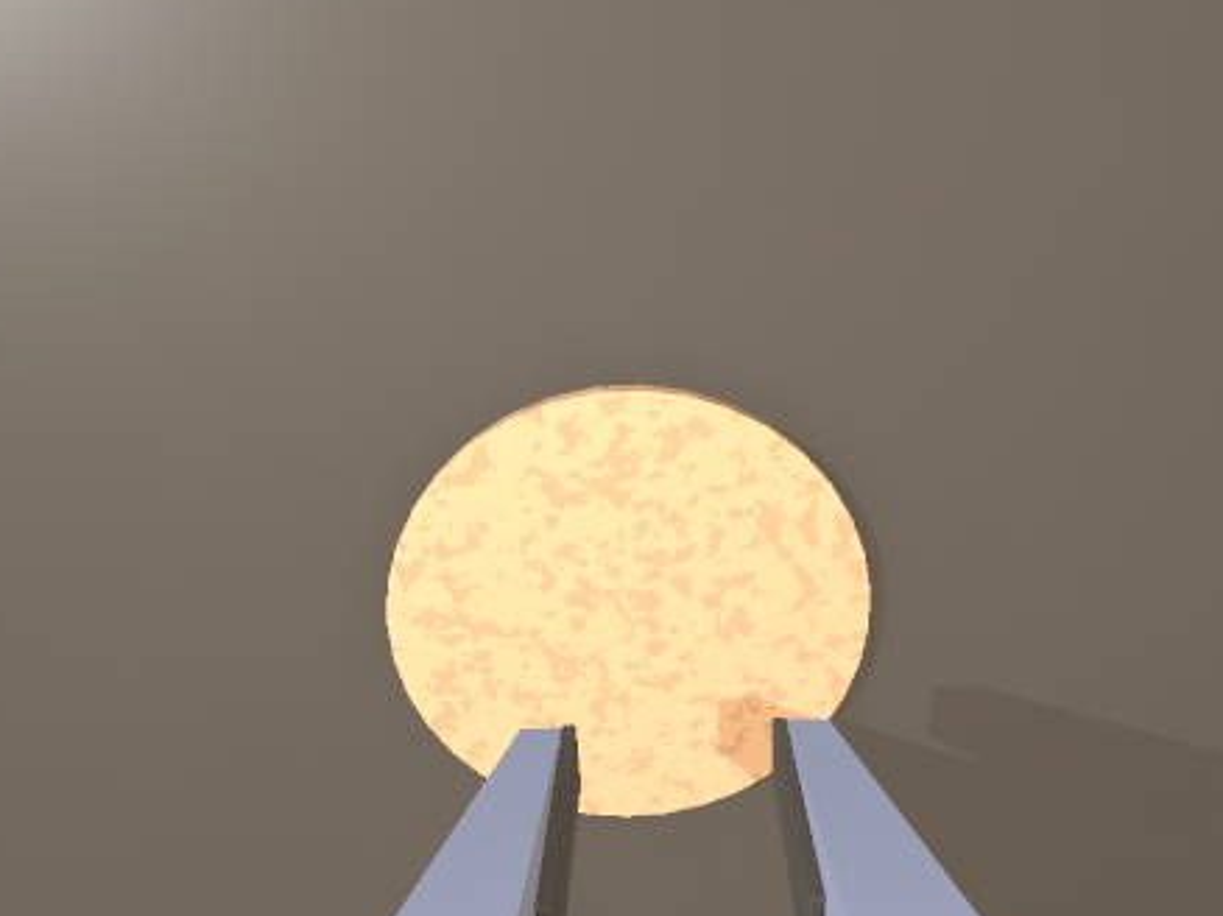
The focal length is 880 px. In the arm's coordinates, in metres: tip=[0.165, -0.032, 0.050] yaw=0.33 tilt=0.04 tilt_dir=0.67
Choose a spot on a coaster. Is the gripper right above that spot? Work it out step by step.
Coaster: pixel (629, 593)
Where the gripper would land: (664, 640)
Gap right in the picture ≈ -0.006 m
Gap up in the picture ≈ 0.010 m
Picture right, in the arm's axes = (cos(yaw), sin(yaw)) = (cos(0.33), sin(0.33)) = (0.946, 0.324)
Picture up, in the arm's axes = (-sin(yaw), cos(yaw)) = (-0.324, 0.946)
Move = gap right × picture right + gap up × picture up = -0.006 × (0.946, 0.324) + 0.010 × (-0.324, 0.946) = (-0.009, 0.008) m
Target = tip + move = (0.165, -0.032) + (-0.009, 0.008) = (0.156, -0.024) m
Distance to move = √((-0.009)² + 0.008²) = 0.012 m
Lined up (within 0.02 m)? 0.012 < 0.02, so yes
